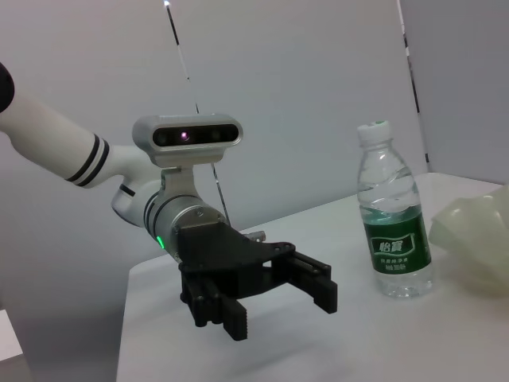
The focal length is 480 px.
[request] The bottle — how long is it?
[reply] Approximately 177 millimeters
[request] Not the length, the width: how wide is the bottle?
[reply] Approximately 57 millimeters
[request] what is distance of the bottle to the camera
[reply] Approximately 466 millimeters
